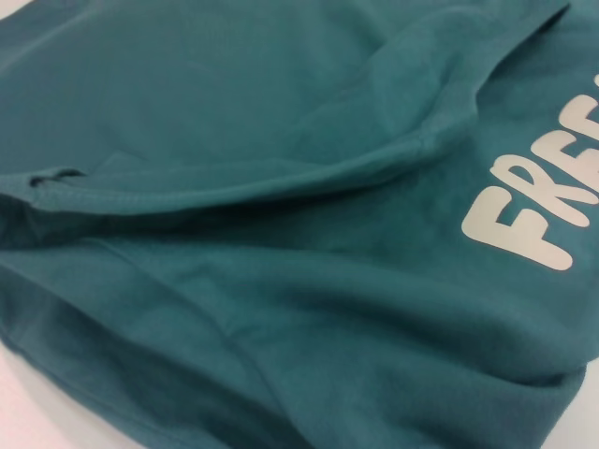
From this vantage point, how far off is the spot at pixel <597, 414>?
The spot at pixel <597, 414> sits about 0.229m away.
